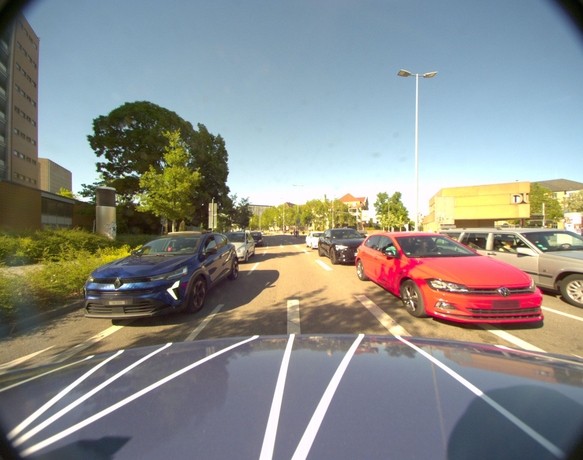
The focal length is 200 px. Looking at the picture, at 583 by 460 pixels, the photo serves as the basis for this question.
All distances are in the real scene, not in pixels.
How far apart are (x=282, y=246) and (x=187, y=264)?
1722 cm

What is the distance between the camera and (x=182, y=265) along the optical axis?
13.1ft

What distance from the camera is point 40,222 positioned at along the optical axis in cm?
1753

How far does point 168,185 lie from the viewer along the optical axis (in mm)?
9527

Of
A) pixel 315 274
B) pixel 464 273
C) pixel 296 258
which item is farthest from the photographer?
pixel 296 258

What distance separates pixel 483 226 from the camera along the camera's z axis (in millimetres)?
31295

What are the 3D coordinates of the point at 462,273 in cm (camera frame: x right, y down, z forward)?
(277, 66, 334)

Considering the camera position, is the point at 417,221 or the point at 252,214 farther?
the point at 252,214

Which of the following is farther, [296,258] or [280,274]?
[296,258]

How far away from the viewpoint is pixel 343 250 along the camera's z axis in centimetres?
855

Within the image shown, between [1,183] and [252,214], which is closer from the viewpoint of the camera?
[1,183]

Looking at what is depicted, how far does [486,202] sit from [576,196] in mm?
89857

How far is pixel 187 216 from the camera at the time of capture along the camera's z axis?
9957mm

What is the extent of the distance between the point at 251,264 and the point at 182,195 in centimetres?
461

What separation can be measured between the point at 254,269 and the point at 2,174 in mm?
48466

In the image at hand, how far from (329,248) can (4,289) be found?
9.18 meters

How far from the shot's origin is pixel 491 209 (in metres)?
27.9

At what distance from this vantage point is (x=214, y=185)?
1345 inches

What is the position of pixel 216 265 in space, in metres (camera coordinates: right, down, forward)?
(-1.89, 0.84, 5.13)

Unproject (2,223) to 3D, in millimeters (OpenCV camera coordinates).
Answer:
(-19826, -626, 13995)

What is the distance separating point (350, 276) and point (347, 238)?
3.71 m

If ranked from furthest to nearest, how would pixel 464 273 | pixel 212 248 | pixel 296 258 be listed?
1. pixel 296 258
2. pixel 212 248
3. pixel 464 273

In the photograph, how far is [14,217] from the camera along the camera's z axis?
14948 millimetres
